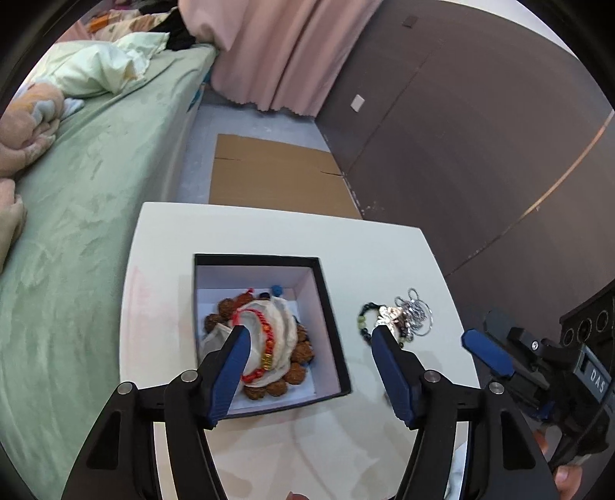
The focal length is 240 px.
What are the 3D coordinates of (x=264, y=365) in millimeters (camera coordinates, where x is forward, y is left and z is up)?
(167, 34, -74)

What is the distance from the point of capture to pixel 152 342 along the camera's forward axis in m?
0.159

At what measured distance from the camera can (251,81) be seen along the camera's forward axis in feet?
3.511

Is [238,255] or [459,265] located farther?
[459,265]

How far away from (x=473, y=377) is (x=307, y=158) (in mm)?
1223

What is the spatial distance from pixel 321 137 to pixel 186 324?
1.530 m

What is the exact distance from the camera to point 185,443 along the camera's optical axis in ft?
0.141

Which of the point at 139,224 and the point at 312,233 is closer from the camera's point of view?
the point at 139,224

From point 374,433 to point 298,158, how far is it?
122.4 centimetres

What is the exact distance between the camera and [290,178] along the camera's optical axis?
1036 millimetres

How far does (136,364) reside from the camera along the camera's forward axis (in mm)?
143

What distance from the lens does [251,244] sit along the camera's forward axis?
24.9cm

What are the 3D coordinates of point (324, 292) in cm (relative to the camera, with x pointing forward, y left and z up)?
(19.0, -1.3, -2.0)

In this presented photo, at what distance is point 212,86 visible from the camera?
40.94 inches

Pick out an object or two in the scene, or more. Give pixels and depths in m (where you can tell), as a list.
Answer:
- brown wall [461,135]: 0.570 m
- black box [327,317]: 0.183 m
- white table [161,239]: 0.207 m
- brown bead bracelet [295,371]
- green bed [76,215]
- red cord bracelet [269,342]

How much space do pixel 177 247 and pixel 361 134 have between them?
1137mm

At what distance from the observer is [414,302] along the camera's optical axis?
29.7cm

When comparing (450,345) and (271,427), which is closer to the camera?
(271,427)
